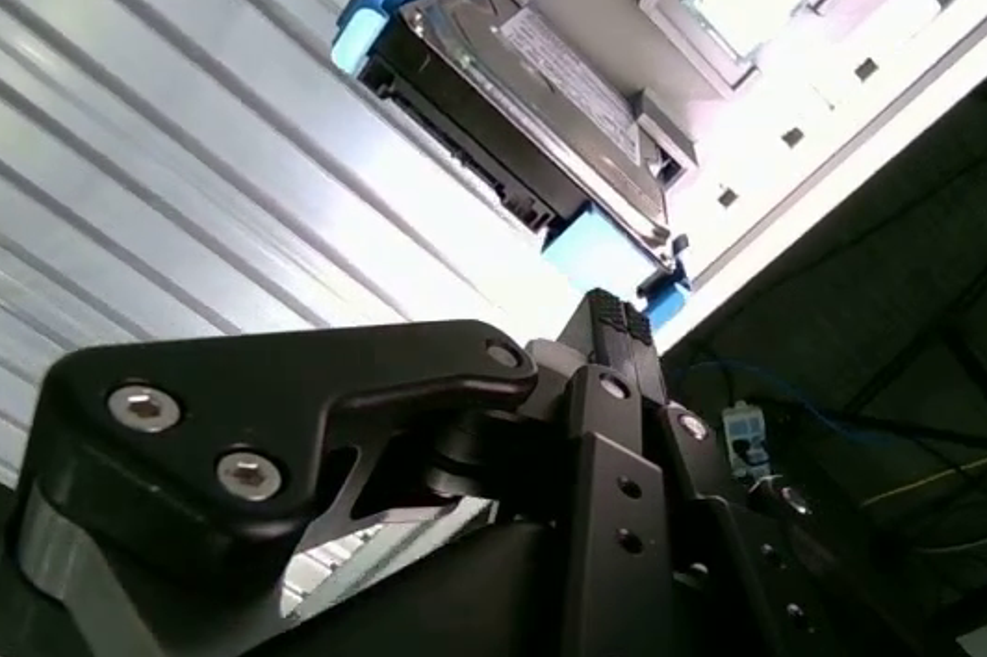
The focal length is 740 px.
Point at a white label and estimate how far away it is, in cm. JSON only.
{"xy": [533, 51], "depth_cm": 24.1}
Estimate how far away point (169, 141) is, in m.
0.356
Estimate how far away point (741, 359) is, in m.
1.347
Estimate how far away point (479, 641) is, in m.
0.073
